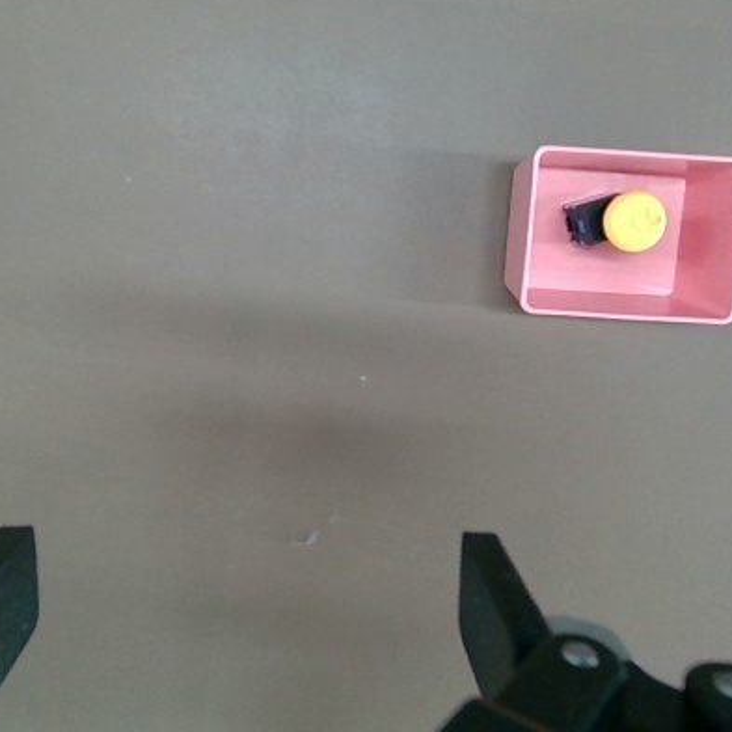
Input: For a two-finger grasp, how wide is the yellow button at [636, 215]? Measure in m.
Output: It measures about 0.039 meters.
Input: From where the camera stands, is the pink box at [684, 280] or the yellow button at [636, 215] closer?
Output: The yellow button, I think.
Input: Straight-line distance, the yellow button at [636, 215] to the pink box at [684, 280]? Measure in m.
Output: They're about 0.111 meters apart.
